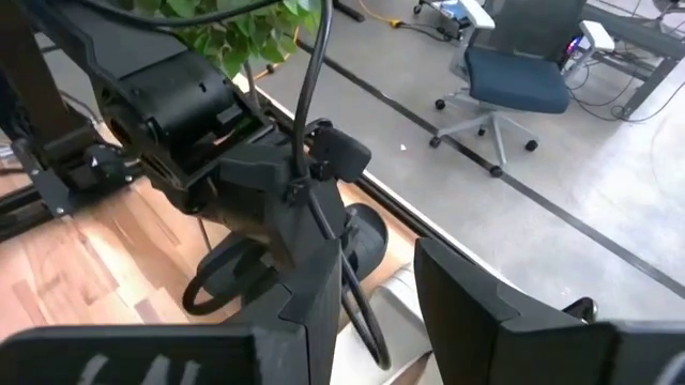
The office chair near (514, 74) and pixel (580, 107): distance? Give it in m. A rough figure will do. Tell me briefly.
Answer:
Around 1.2m.
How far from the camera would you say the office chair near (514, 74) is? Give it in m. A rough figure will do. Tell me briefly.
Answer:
The camera is 1.8m from the office chair near (514, 74).
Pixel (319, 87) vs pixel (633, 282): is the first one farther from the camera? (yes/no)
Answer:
Yes.
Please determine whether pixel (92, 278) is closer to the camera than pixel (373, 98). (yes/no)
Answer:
Yes.
